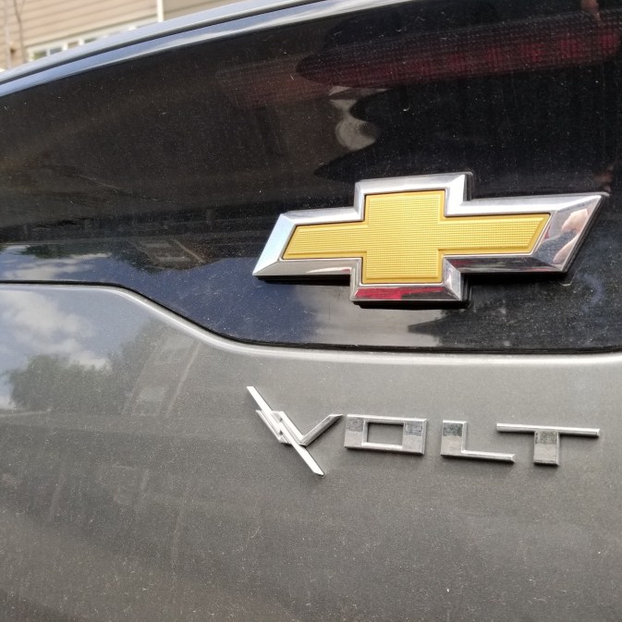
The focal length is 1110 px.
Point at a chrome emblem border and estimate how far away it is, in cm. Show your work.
Position in the image: (449, 262)
Endpoints: (261, 256), (588, 225)
Size in pixels = √((588 - 261)² + (256 - 225)²) = 328 px
Real size ≈ 16.5 cm
Distance from the camera = focal length × real size / size in pixels = 1110 × 16.5 / 328 = 55.8 cm
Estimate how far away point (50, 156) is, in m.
0.678
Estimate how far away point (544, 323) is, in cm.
54.2
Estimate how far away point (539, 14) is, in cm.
55.1
